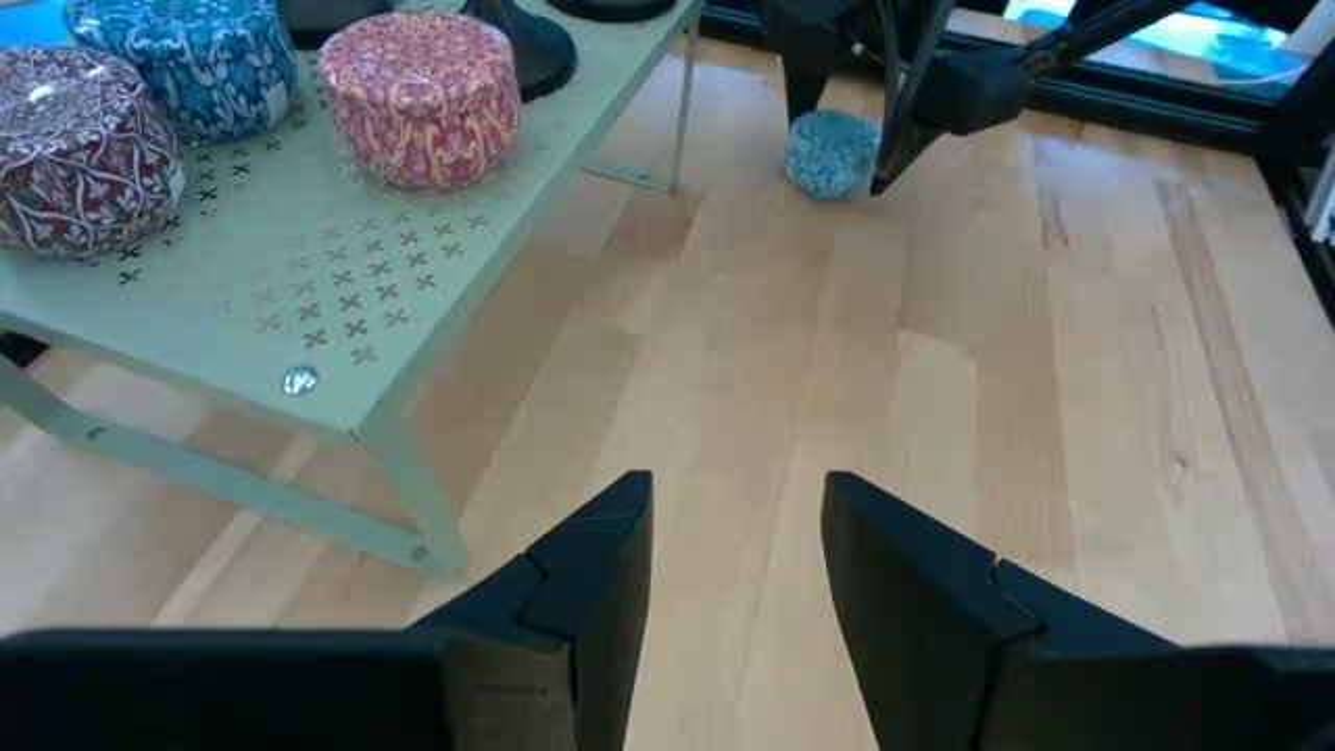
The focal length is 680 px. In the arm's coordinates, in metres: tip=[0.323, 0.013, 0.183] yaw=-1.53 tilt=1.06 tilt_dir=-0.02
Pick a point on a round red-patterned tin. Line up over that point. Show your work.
Round red-patterned tin: at (90, 149)
Where the gripper would land: below the image
Offset right in the image ~ -0.167 m
Offset up in the image ~ 0.109 m
Image right, in the arm's axes = (cos(yaw), sin(yaw)) = (cos(-1.53), sin(-1.53)) = (0.041, -0.999)
Image up, in the arm's axes = (-sin(yaw), cos(yaw)) = (0.999, 0.041)
Move = offset right * image right + offset up * image up = -0.167 * (0.041, -0.999) + 0.109 * (0.999, 0.041) = (0.102, 0.171) m
New position = tip + move = (0.323, 0.013) + (0.102, 0.171) = (0.425, 0.184) m
Distance to move = sqrt(0.102**2 + 0.171**2) = 0.199 m
Lined up before moving (within 0.02 m)? 0.199 >= 0.02, so no
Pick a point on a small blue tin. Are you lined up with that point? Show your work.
Small blue tin: at (205, 49)
Where the gripper would land: below the image
Offset right in the image ~ -0.159 m
Offset up in the image ~ 0.164 m
Image right, in the arm's axes = (cos(yaw), sin(yaw)) = (cos(-1.53), sin(-1.53)) = (0.041, -0.999)
Image up, in the arm's axes = (-sin(yaw), cos(yaw)) = (0.999, 0.041)
Move = offset right * image right + offset up * image up = -0.159 * (0.041, -0.999) + 0.164 * (0.999, 0.041) = (0.157, 0.166) m
New position = tip + move = (0.323, 0.013) + (0.157, 0.166) = (0.480, 0.179) m
Distance to move = sqrt(0.157**2 + 0.166**2) = 0.228 m
Lined up (within 0.02 m)? 0.228 >= 0.02, so no
